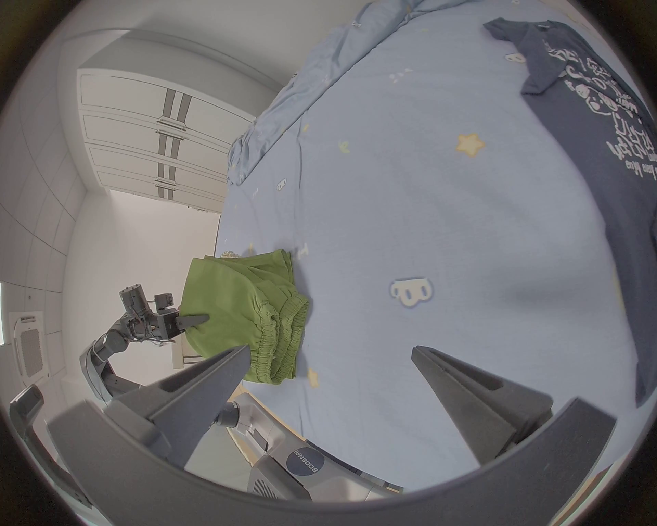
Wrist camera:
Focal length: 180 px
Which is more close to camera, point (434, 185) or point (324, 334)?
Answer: Point (434, 185).
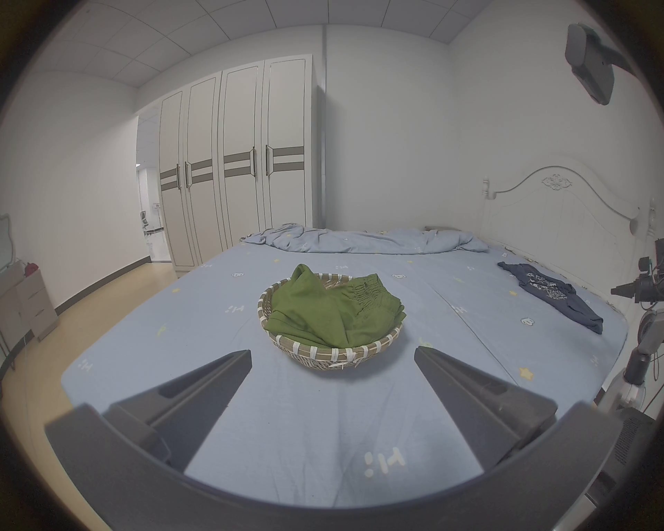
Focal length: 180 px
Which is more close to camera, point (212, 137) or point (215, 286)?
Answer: Point (215, 286).
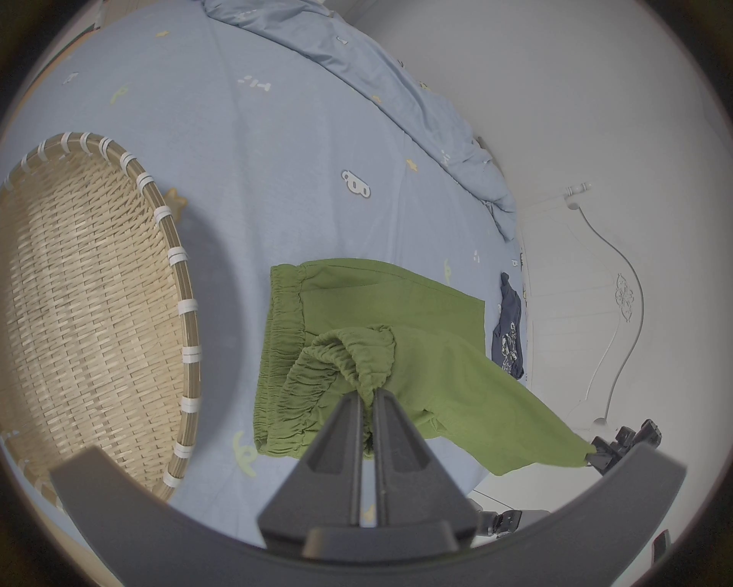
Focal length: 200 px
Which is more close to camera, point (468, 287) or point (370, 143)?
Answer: Point (370, 143).
